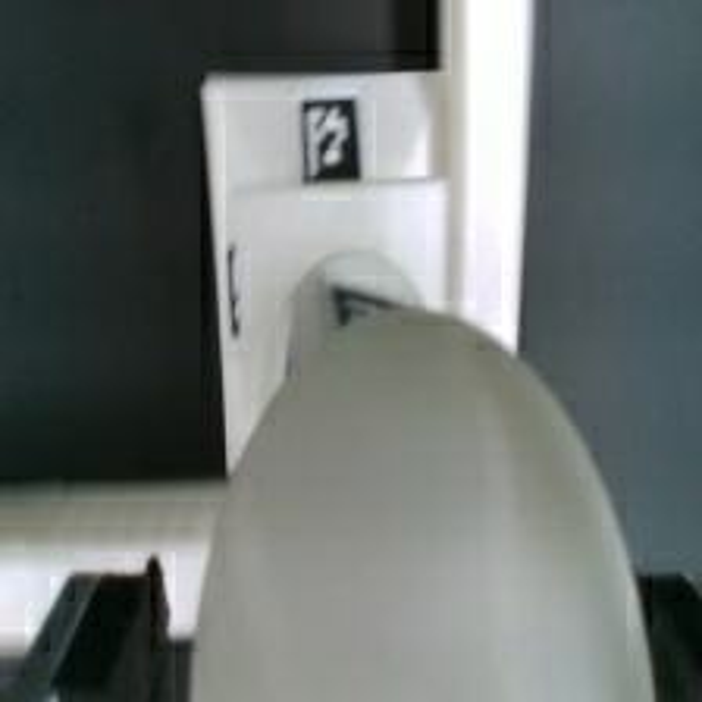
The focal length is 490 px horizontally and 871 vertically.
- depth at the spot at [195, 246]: 0.19m
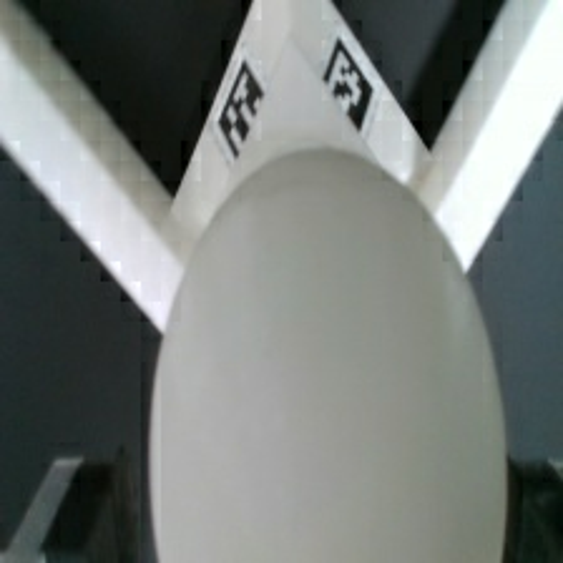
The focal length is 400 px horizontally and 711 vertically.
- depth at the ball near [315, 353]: 0.07m
